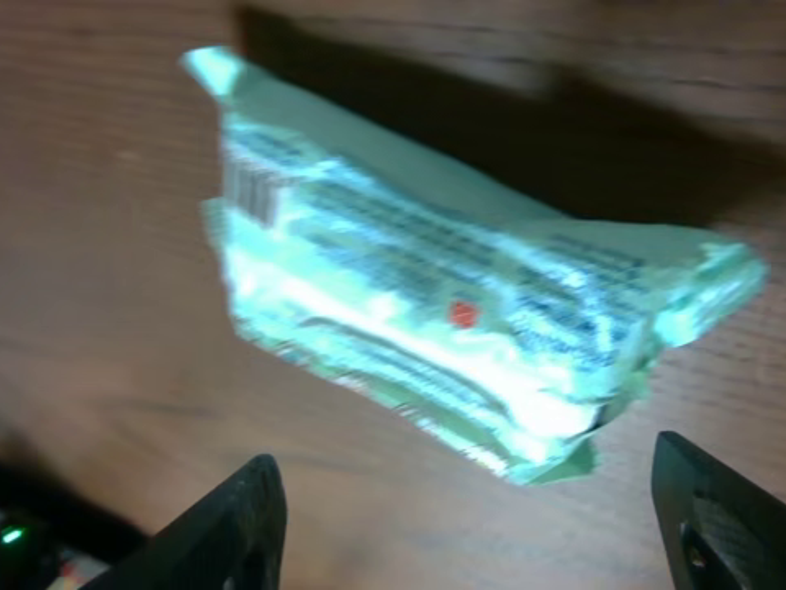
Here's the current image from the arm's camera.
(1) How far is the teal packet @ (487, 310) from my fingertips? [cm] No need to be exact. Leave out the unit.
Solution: 3
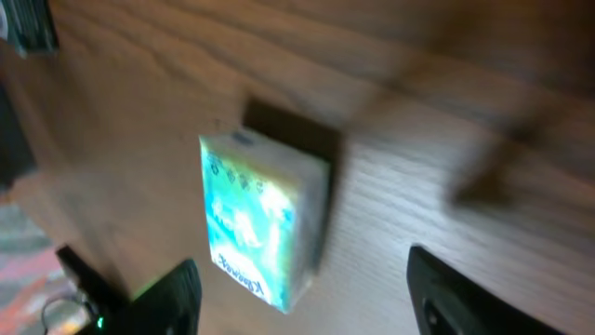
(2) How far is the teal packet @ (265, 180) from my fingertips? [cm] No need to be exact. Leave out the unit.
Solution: 3
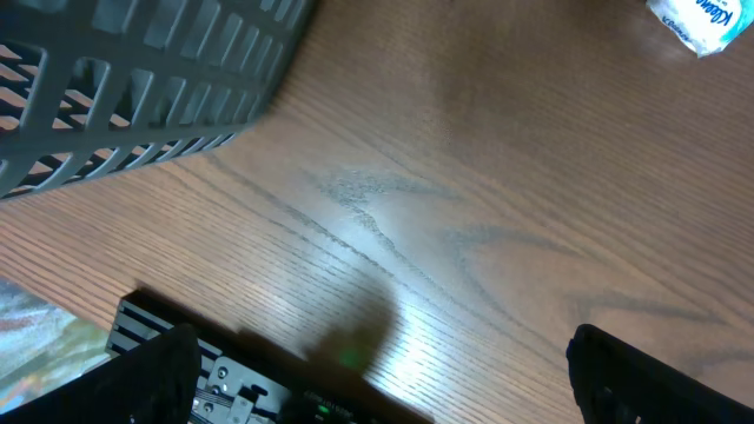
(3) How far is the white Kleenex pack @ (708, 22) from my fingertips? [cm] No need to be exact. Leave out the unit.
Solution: 29
